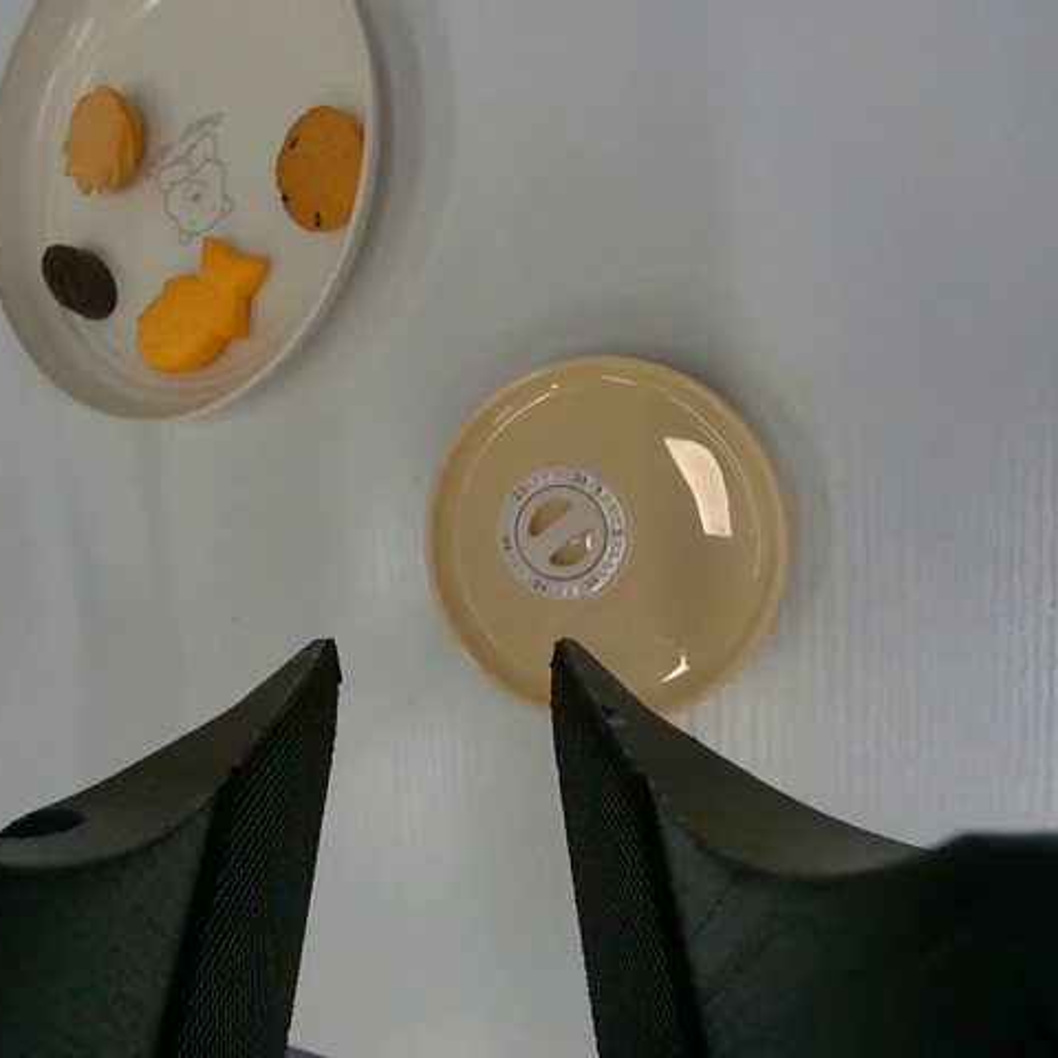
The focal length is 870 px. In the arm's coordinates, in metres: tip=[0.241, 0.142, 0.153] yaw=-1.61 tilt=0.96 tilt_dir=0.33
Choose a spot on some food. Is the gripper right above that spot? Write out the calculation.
Food: pixel (320, 155)
Spot straight below the gripper: (635, 602)
Gap right in the image ≈ -0.114 m
Gap up in the image ≈ 0.156 m
Image right, in the arm's axes = (cos(yaw), sin(yaw)) = (cos(-1.61), sin(-1.61)) = (-0.039, -0.999)
Image up, in the arm's axes = (-sin(yaw), cos(yaw)) = (0.999, -0.039)
Move = gap right · image right + gap up · image up = -0.114 · (-0.039, -0.999) + 0.156 · (0.999, -0.039) = (0.160, 0.108) m
Goal = tip + move = (0.241, 0.142) + (0.160, 0.108) = (0.401, 0.250) m
Length of the move = √(0.160² + 0.108²) = 0.193 m
Lined up (within 0.02 m)? 0.193 ≥ 0.02, so no
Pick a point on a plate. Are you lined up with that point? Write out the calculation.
Plate: pixel (219, 76)
Spot straight below the gripper: (635, 602)
Gap right in the image ≈ -0.167 m
Gap up in the image ≈ 0.200 m
Image right, in the arm's axes = (cos(yaw), sin(yaw)) = (cos(-1.61), sin(-1.61)) = (-0.039, -0.999)
Image up, in the arm's axes = (-sin(yaw), cos(yaw)) = (0.999, -0.039)
Move = gap right · image right + gap up · image up = -0.167 · (-0.039, -0.999) + 0.200 · (0.999, -0.039) = (0.206, 0.159) m
Goal = tip + move = (0.241, 0.142) + (0.206, 0.159) = (0.447, 0.301) m
Length of the move = √(0.206² + 0.159²) = 0.260 m
Lined up (within 0.02 m)? 0.260 ≥ 0.02, so no
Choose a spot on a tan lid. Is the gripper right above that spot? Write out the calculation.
Tan lid: pixel (609, 508)
Spot straight below the gripper: (635, 602)
Gap right in the image ≈ -0.008 m
Gap up in the image ≈ 0.029 m
Image right, in the arm's axes = (cos(yaw), sin(yaw)) = (cos(-1.61), sin(-1.61)) = (-0.039, -0.999)
Image up, in the arm's axes = (-sin(yaw), cos(yaw)) = (0.999, -0.039)
Move = gap right · image right + gap up · image up = -0.008 · (-0.039, -0.999) + 0.029 · (0.999, -0.039) = (0.029, 0.007) m
Goal = tip + move = (0.241, 0.142) + (0.029, 0.007) = (0.270, 0.149) m
Length of the move = √(0.029² + 0.007²) = 0.030 m
Lined up (within 0.02 m)? 0.030 ≥ 0.02, so no
